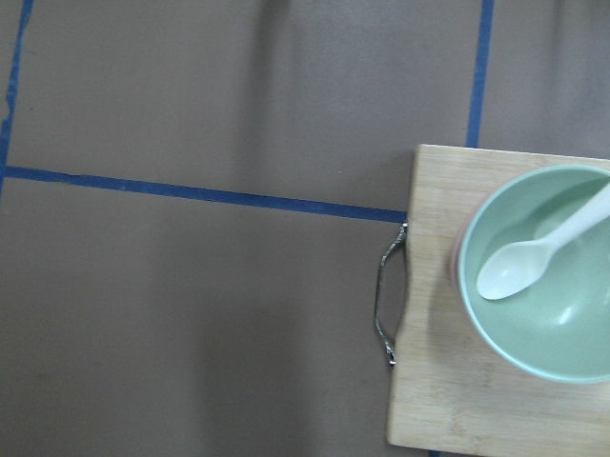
Prompt: How far is the surface at x=220, y=312 from me, looking through this camera in cm? No need to be exact. Digits only.
Response: 37

Prompt: How far apart, point to point, are the surface at x=220, y=312 and the surface at x=554, y=286 in cm? No need to be exact. Digits only.
Response: 26

Prompt: Now determine: the surface at x=363, y=266 or the surface at x=477, y=212, which is farther from the camera?
Response: surface at x=363, y=266

Prompt: depth from camera for the surface at x=554, y=286
(in cm) No need to be exact. Digits only.
Response: 33

